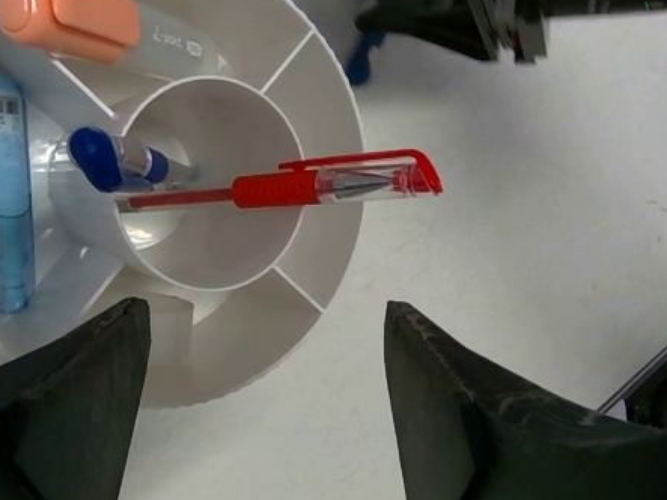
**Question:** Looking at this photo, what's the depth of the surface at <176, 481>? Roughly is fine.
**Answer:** 30 cm

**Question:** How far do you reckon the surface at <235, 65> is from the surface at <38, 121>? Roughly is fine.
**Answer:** 8 cm

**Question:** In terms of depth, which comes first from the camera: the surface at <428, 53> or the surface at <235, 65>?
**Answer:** the surface at <235, 65>

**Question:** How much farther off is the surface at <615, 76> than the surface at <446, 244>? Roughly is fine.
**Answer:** 9 cm

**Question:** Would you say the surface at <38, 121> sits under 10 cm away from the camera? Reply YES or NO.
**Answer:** NO

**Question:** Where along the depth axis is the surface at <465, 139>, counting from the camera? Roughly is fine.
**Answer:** 40 cm

